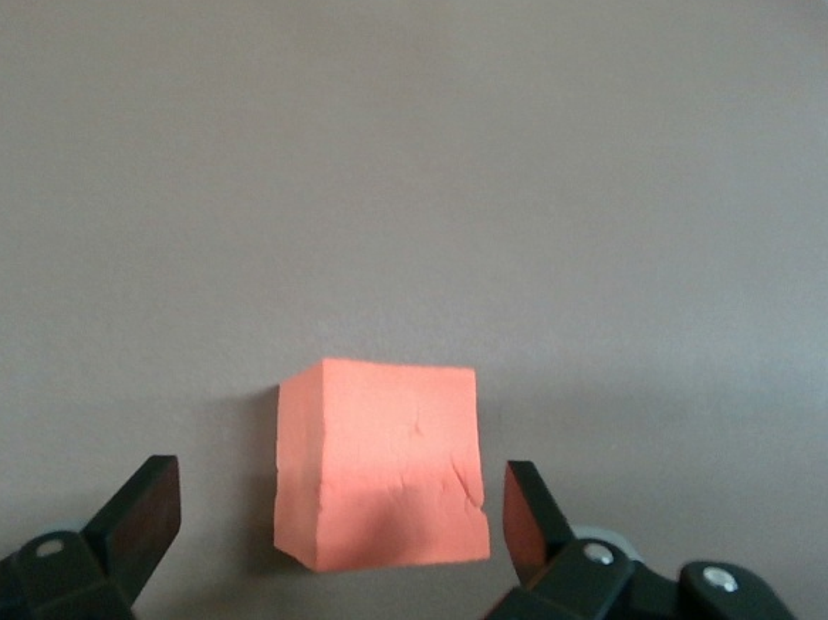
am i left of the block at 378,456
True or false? True
